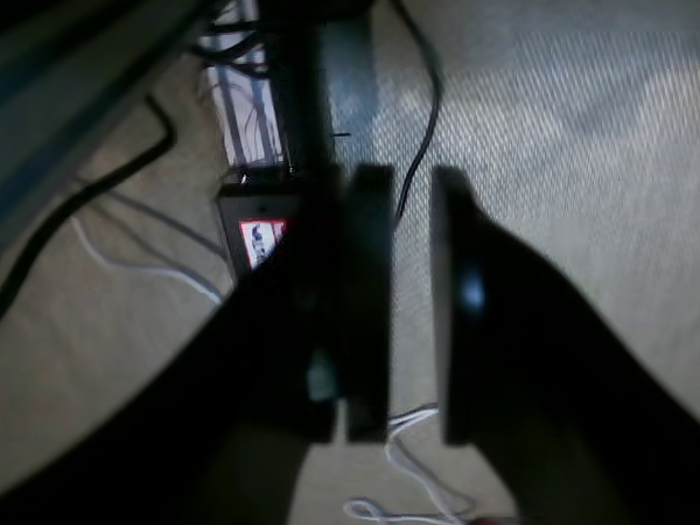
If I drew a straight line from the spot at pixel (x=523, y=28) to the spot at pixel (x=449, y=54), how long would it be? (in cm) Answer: Roughly 7.6 centimeters.
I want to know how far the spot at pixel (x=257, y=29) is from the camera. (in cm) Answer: 59.3 centimeters.
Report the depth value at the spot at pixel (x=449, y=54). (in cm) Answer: 64.1 centimeters or so.
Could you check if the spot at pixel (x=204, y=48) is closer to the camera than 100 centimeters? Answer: Yes.
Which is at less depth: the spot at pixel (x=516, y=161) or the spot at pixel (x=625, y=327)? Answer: It looks like the spot at pixel (x=516, y=161) is nearer.
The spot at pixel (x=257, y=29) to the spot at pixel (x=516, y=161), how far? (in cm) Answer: Around 31.0 centimeters.
